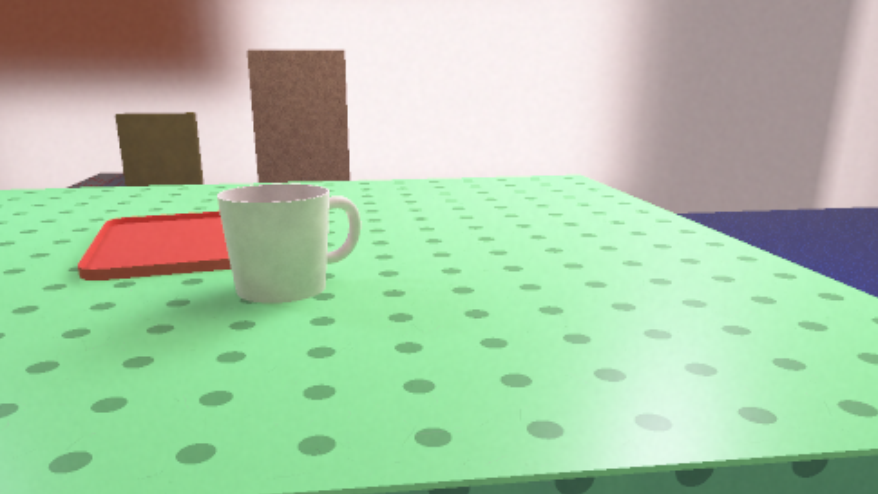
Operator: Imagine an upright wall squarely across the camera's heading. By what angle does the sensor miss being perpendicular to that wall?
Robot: 76 degrees
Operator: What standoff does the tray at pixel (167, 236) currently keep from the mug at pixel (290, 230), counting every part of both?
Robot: 0.035 m
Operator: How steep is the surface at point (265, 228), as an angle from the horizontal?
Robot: 85 degrees
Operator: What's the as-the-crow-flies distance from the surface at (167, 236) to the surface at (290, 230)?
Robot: 0.276 m
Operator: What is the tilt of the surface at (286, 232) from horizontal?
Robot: 85 degrees
